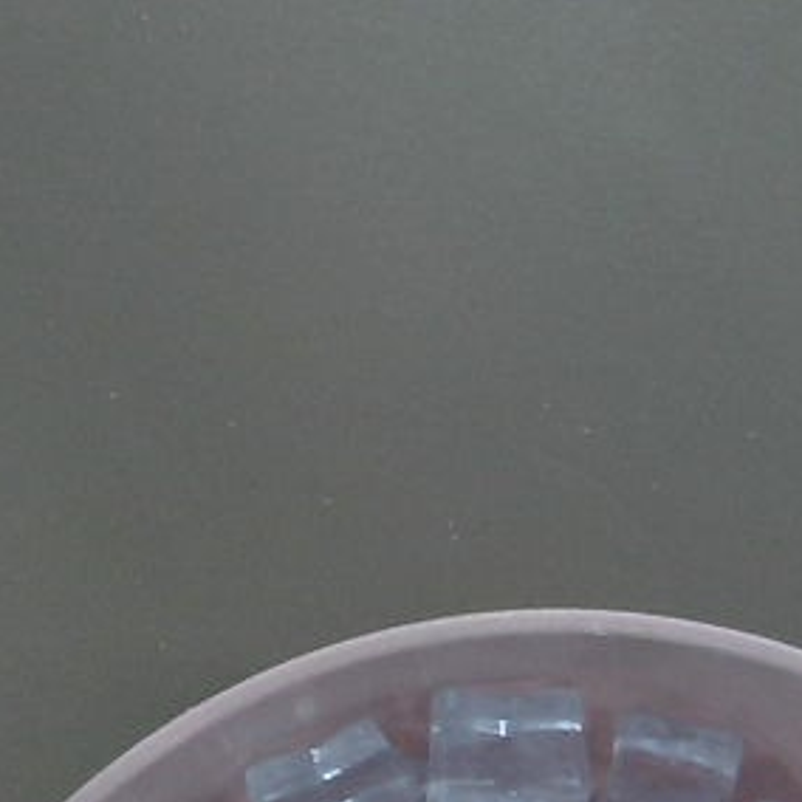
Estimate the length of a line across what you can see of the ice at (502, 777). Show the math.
Physical size ≈ 2.4 cm
Endpoints: (430, 777), (588, 777)
Size in pixels = 588 − 430 = 158 px
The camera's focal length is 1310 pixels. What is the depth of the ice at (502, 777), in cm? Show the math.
Distance = focal length × physical size / size in pixels = 1310 × 2.4 / 158 = 19.9 cm
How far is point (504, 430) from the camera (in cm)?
29.5
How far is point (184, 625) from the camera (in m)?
0.286
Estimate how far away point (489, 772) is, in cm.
20.2
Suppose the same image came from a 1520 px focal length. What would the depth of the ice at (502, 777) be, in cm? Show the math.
Distance = focal length × physical size / size in pixels = 1520 × 2.4 / 158 = 23.1 cm
